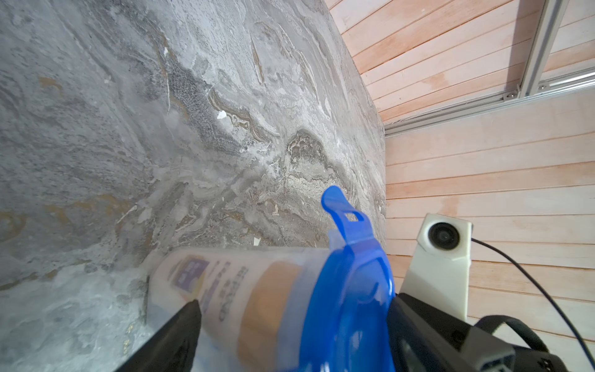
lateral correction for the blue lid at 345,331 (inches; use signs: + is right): 0.8
